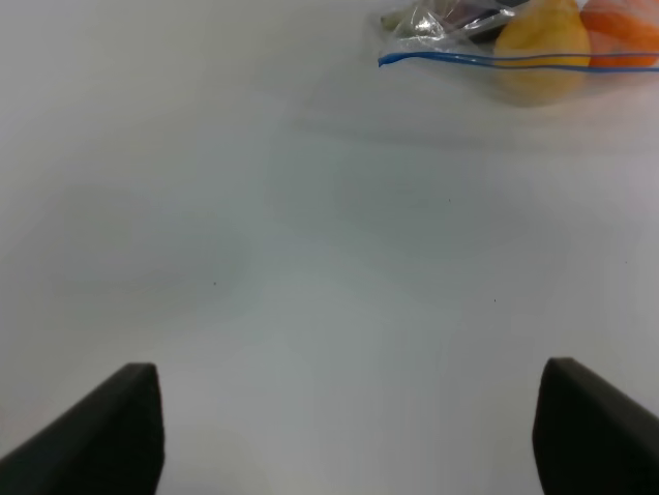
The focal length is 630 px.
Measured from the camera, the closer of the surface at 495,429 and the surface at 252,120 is the surface at 495,429.
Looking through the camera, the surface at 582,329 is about 36.6 cm away.
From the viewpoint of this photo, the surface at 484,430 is 32.6 cm away.
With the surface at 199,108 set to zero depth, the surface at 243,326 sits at -11.2 cm.
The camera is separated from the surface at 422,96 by 48.8 cm.
